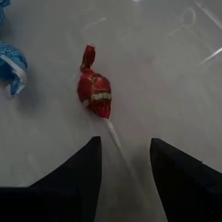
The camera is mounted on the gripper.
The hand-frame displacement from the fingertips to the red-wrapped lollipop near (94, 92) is 0.7 inches to the left, 1.1 inches up and 0.3 inches forward.
